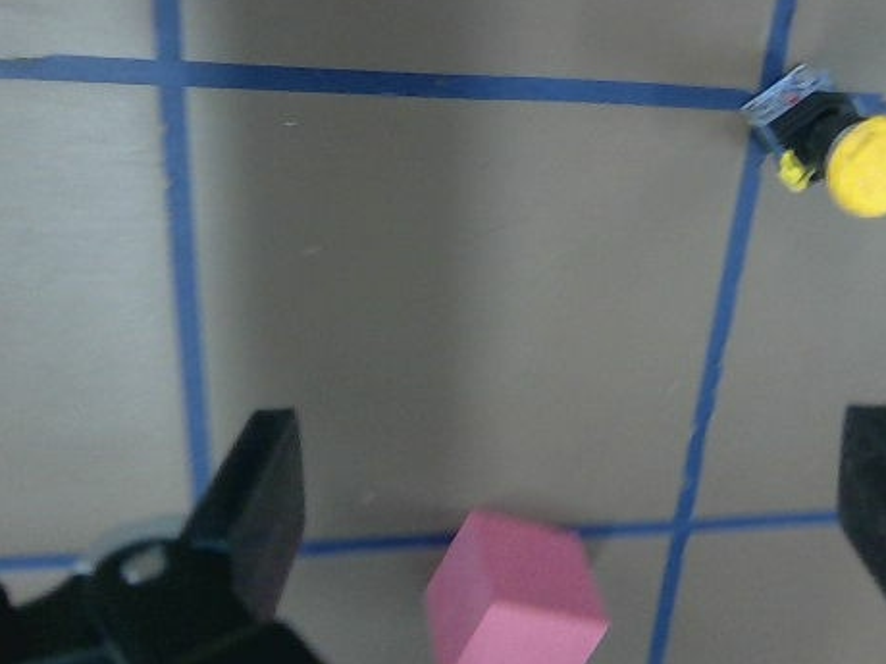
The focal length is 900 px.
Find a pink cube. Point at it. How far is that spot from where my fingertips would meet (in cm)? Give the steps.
Where the fingertips would meet: at (569, 419), depth ≈ 15.9 cm
Pink cube: at (513, 599), depth ≈ 40.2 cm
Ahead = object depth − fingertip depth = 40.2 − 15.9 = 24.3 cm
Right of the fingertips ≈ -0.8 cm
Down from the fingertips ≈ 14.0 cm
Distance = √(ahead² + right² + down²) = √(24.3² + (-0.8)² + 14.0²) = 28.1 cm
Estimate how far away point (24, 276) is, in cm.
35.6
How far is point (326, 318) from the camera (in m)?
0.388
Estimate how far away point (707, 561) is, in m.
0.486
